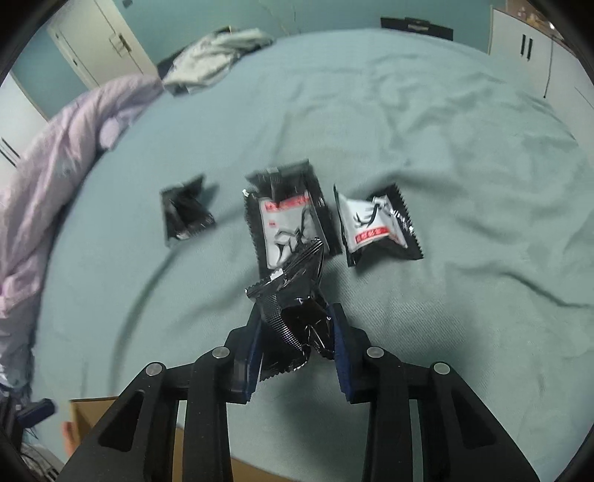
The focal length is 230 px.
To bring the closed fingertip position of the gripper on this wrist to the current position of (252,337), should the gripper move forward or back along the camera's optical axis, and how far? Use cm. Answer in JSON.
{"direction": "back", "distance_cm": 4.7}

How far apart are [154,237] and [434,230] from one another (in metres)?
0.262

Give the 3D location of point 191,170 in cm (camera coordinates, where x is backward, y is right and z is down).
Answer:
(-24.0, -12.6, -9.7)

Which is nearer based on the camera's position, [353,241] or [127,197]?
[353,241]

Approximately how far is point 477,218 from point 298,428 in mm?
201

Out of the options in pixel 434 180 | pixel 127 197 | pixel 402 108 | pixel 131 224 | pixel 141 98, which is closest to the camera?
pixel 434 180

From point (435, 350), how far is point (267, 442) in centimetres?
13.0

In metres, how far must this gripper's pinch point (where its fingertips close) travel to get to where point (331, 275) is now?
0.040

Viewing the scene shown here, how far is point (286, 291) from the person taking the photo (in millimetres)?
116

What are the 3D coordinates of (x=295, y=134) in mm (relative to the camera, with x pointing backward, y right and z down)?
(-220, -2, -124)

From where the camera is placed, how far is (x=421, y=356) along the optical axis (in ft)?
0.392

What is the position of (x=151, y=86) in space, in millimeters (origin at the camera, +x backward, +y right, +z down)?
(-435, -429, -486)

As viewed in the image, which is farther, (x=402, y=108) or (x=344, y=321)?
(x=402, y=108)

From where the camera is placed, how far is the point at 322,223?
14.1 cm

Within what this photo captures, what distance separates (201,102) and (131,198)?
0.222 m

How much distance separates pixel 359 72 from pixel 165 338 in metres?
0.416

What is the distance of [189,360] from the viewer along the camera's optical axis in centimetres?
15.3

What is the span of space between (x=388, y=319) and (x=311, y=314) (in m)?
0.059

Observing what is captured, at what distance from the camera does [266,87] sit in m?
0.291

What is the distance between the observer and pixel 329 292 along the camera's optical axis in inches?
5.93

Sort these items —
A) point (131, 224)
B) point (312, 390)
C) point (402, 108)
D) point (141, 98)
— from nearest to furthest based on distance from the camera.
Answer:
point (312, 390), point (402, 108), point (131, 224), point (141, 98)

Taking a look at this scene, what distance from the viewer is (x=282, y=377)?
136 millimetres

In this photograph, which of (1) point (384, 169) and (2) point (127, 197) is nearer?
(1) point (384, 169)

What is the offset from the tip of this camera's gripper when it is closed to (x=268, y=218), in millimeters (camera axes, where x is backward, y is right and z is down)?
(-13, -19, -58)

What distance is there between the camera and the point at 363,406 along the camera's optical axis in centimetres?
11.7

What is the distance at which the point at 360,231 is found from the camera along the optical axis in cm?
13.1

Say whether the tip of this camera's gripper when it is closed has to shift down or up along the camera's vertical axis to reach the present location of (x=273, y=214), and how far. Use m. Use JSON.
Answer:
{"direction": "up", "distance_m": 0.060}
